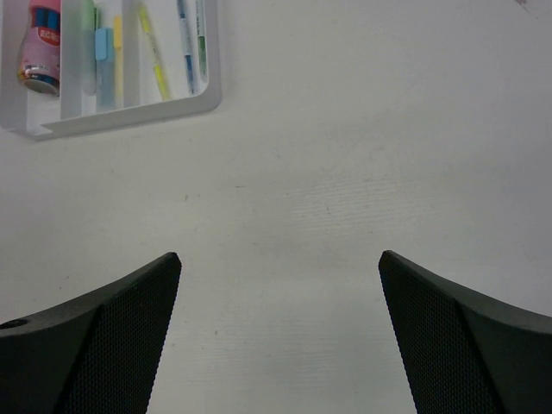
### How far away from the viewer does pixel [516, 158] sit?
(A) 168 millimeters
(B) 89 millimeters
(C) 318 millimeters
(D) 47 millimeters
C

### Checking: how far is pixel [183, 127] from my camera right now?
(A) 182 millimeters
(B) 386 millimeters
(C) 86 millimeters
B

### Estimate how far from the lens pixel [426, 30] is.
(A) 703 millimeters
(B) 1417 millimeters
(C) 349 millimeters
C

